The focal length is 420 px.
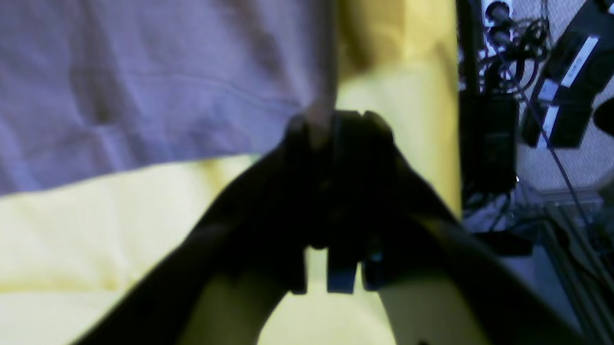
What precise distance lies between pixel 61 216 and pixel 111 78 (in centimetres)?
9.6

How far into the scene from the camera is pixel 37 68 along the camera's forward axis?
182 millimetres

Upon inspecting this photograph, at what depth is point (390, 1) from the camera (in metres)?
0.159

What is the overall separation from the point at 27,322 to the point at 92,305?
0.053 meters

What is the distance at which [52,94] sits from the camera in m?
0.185

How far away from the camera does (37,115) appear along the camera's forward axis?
193 mm

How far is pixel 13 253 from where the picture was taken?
0.247 meters

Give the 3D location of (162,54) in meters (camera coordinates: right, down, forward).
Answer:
(-0.057, -0.047, 0.170)

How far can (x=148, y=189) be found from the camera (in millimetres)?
213

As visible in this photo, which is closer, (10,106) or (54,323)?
(10,106)

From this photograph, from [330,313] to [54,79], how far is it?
17.1cm

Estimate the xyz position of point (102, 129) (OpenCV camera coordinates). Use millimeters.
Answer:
(-89, -19, 187)

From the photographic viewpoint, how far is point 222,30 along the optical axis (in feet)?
0.529

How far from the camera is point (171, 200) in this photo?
0.700 ft

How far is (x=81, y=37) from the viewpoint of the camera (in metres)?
0.174

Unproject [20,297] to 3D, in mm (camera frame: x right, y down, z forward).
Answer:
(-175, 77, 262)

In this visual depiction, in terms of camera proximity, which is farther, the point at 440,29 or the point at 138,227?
the point at 138,227

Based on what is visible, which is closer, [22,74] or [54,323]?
[22,74]

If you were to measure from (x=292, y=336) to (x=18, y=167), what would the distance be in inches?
6.57

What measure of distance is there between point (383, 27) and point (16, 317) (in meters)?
0.281

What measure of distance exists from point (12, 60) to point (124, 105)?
0.168 ft
